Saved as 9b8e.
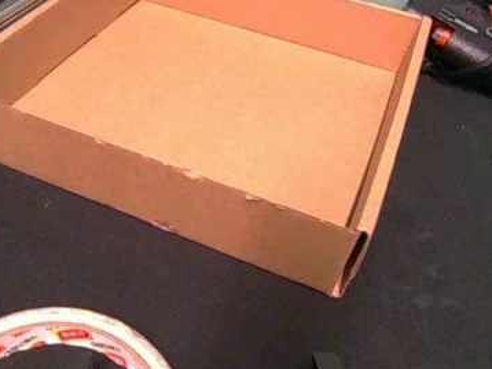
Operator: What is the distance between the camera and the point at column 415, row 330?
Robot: About 8.7in.
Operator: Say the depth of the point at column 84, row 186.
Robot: About 9.5in.
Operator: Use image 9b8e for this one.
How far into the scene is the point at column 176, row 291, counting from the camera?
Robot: About 8.5in.
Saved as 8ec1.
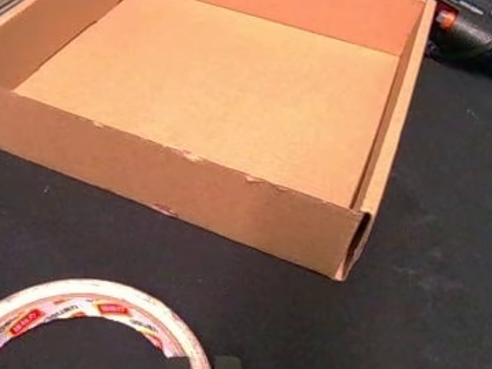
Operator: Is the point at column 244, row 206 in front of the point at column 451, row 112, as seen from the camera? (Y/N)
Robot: Y.
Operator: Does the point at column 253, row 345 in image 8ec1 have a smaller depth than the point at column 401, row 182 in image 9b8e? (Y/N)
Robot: Y.
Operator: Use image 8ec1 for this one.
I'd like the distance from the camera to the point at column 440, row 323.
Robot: About 8.5in.
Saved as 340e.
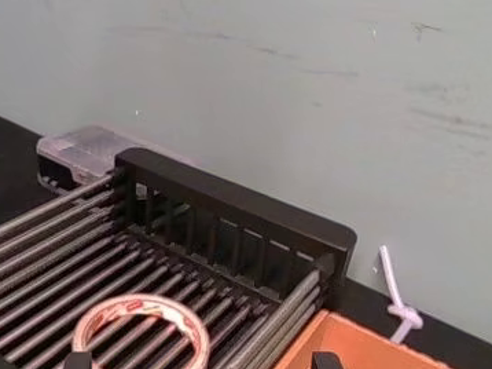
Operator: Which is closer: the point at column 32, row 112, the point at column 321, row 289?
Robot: The point at column 321, row 289.
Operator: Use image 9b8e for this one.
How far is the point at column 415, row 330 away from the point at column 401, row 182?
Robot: About 3.6in.
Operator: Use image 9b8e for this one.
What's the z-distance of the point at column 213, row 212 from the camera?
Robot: About 8.7in.
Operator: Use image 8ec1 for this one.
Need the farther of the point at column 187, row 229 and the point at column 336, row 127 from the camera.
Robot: The point at column 336, row 127.
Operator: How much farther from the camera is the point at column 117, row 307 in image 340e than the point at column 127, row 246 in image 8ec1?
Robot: 6.7in.
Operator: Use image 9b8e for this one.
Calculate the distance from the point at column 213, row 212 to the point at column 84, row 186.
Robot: About 2.5in.
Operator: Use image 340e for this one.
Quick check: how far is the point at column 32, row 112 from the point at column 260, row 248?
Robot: About 17.3in.
